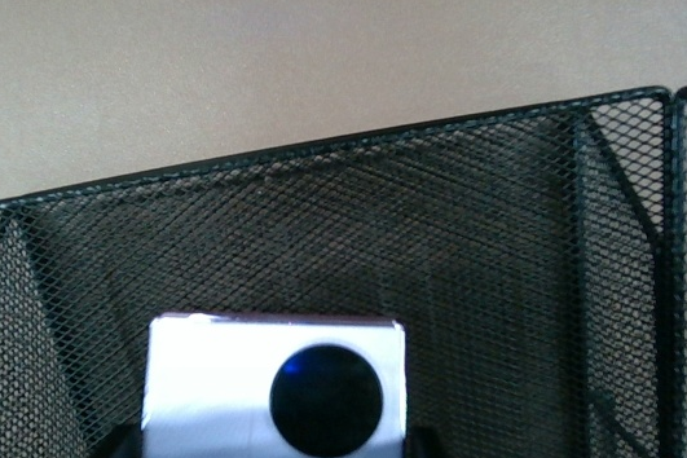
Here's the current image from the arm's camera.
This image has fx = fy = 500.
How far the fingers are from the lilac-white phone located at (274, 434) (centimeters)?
roughly 2.5 cm

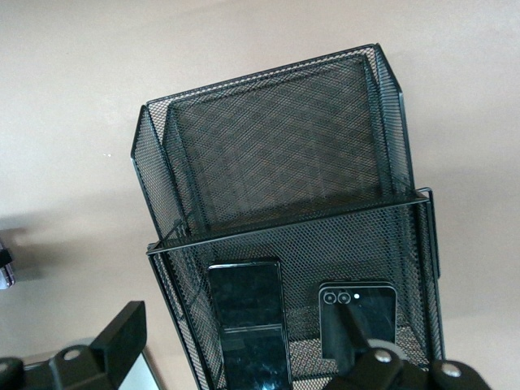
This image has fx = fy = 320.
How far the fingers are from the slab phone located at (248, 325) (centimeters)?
roughly 16.9 cm

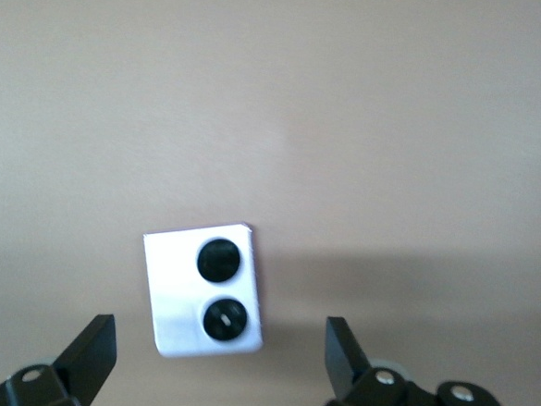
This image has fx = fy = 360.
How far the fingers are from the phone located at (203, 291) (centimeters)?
roughly 8.0 cm

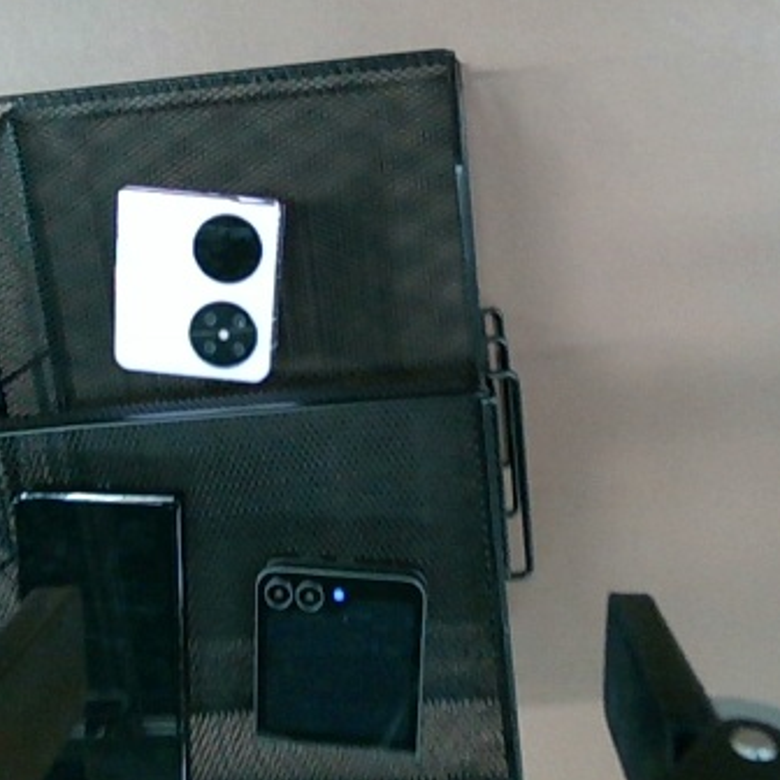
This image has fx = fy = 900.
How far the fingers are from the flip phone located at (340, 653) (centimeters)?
roughly 23.7 cm

